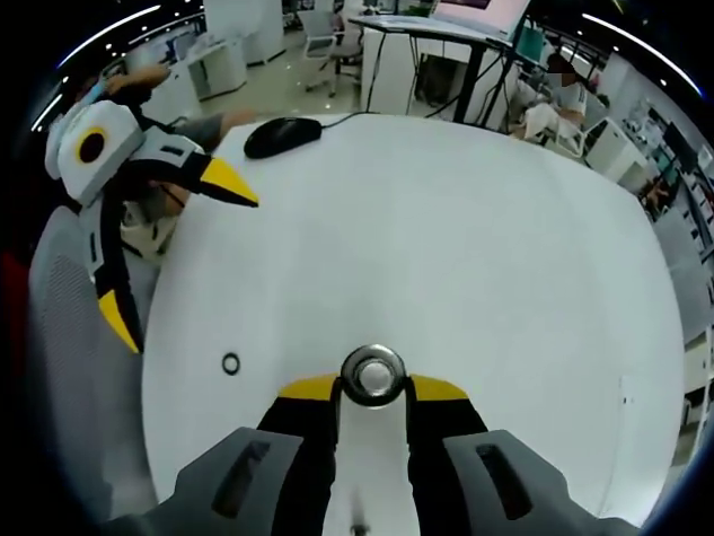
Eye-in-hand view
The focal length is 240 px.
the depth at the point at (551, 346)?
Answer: Its depth is about 6.8 inches.
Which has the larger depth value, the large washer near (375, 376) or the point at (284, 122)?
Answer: The point at (284, 122) lies farther out.
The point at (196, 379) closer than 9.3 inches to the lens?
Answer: Yes.
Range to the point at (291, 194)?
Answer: Maybe 9.8 inches.
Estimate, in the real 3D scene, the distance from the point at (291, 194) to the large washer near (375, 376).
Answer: Best guess: 8.2 inches.
